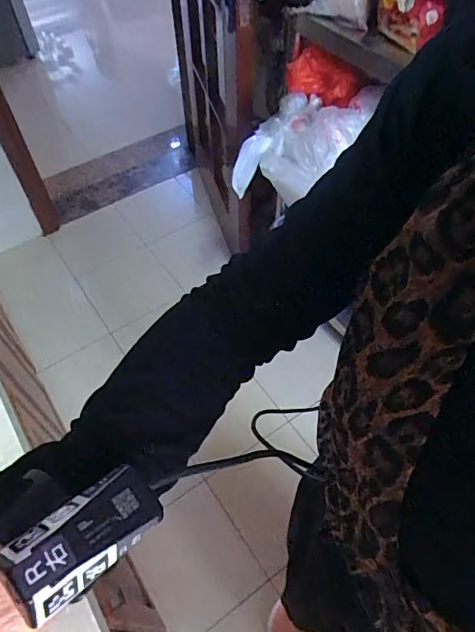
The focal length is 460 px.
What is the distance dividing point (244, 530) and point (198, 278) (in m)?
1.238

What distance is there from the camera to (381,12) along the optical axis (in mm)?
812

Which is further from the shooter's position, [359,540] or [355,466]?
[359,540]

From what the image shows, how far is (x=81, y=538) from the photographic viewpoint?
7.72 inches

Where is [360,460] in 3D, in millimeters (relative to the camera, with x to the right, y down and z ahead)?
(65, 77, 247)

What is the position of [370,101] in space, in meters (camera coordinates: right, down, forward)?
(0.286, -0.461, 0.996)

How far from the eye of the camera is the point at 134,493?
8.74 inches

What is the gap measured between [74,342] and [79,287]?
369 millimetres

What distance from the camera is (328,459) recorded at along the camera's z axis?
0.375 metres

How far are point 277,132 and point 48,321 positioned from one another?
142.1 cm

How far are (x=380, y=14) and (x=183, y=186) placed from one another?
1445mm

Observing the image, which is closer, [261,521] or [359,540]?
[359,540]

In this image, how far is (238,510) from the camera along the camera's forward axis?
1198mm

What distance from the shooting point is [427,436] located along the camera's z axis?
211 mm

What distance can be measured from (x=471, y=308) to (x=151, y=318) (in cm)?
171.1

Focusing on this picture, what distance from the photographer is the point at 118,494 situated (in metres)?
0.217

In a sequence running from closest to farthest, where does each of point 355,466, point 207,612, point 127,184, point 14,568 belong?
point 14,568 → point 355,466 → point 207,612 → point 127,184

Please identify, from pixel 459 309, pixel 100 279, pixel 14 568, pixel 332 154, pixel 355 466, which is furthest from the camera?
pixel 100 279

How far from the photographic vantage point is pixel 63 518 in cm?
20.1

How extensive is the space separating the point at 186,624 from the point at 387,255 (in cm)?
117.7

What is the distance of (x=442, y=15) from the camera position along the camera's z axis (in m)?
0.828

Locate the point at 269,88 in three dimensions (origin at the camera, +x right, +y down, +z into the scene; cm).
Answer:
(9.4, -66.9, 136.2)

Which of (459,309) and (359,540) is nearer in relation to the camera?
(459,309)
